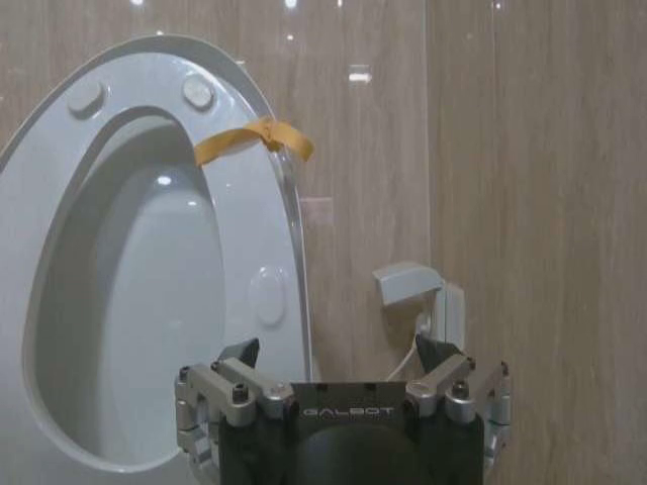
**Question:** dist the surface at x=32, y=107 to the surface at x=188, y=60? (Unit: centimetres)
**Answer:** 47.9 centimetres

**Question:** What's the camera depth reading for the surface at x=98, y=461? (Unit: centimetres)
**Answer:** 32.2 centimetres

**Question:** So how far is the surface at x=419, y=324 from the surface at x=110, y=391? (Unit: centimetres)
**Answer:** 50.5 centimetres

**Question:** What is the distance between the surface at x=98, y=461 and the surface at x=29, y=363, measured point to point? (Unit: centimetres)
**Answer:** 9.8 centimetres

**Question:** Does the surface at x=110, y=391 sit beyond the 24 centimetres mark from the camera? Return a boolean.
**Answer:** True

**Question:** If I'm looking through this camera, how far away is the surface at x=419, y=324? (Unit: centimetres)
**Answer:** 63.9 centimetres

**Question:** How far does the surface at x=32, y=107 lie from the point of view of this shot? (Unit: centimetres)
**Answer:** 64.9 centimetres

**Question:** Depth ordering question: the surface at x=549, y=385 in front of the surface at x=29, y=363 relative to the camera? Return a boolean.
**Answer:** False

